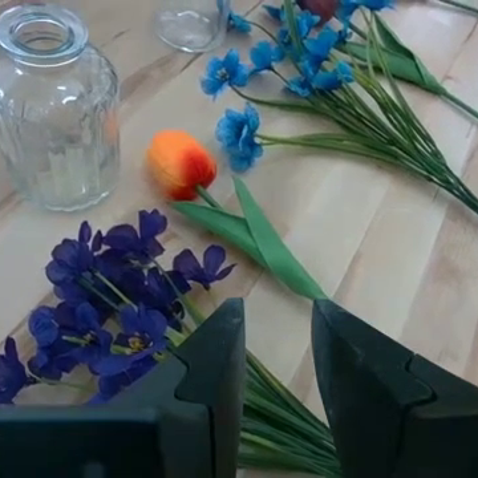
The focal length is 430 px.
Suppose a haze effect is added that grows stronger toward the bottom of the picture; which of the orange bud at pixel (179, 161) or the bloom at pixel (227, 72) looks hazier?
The orange bud.
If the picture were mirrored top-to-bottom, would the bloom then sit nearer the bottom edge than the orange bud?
Yes.
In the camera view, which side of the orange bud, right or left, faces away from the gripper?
Left.
